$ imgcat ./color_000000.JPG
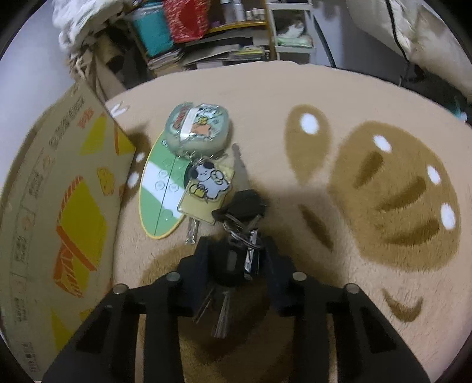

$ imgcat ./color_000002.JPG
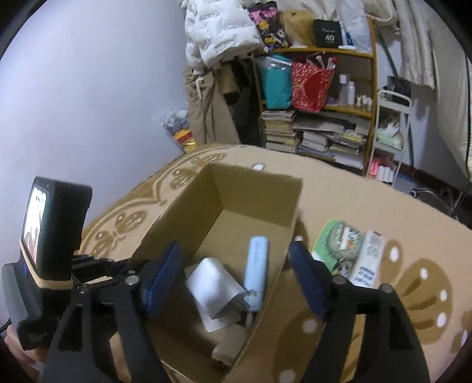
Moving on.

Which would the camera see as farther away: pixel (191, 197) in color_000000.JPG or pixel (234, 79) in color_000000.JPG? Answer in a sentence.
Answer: Measured from the camera, the farther of pixel (191, 197) in color_000000.JPG and pixel (234, 79) in color_000000.JPG is pixel (234, 79) in color_000000.JPG.
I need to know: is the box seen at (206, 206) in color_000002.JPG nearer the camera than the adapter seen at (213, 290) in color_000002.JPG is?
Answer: Nope.
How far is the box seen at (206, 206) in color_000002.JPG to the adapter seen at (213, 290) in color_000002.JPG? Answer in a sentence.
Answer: The Euclidean distance from the box seen at (206, 206) in color_000002.JPG to the adapter seen at (213, 290) in color_000002.JPG measures 13.8 cm.
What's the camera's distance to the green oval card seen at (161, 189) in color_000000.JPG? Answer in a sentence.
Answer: Looking through the camera, the green oval card seen at (161, 189) in color_000000.JPG is about 14.7 cm away.
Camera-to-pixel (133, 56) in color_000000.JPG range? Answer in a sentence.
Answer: In camera coordinates, pixel (133, 56) in color_000000.JPG has a depth of 74.4 cm.
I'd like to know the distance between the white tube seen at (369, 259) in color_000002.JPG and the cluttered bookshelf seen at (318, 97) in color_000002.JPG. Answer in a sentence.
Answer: The distance of the white tube seen at (369, 259) in color_000002.JPG from the cluttered bookshelf seen at (318, 97) in color_000002.JPG is about 82.2 cm.
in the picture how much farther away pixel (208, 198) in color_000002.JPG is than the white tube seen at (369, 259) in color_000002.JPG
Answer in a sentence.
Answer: The front-to-back separation from the white tube seen at (369, 259) in color_000002.JPG back to pixel (208, 198) in color_000002.JPG is 9.6 cm.
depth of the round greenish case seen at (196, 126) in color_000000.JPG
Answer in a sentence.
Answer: The depth of the round greenish case seen at (196, 126) in color_000000.JPG is 14.8 cm.
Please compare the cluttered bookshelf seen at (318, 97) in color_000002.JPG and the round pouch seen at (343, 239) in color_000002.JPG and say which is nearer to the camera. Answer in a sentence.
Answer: Between the cluttered bookshelf seen at (318, 97) in color_000002.JPG and the round pouch seen at (343, 239) in color_000002.JPG, the one more in the foreground is the round pouch.
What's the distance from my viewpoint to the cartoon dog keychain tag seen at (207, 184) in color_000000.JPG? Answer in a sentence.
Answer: Relative to the camera, the cartoon dog keychain tag seen at (207, 184) in color_000000.JPG sits at a depth of 13.7 cm.
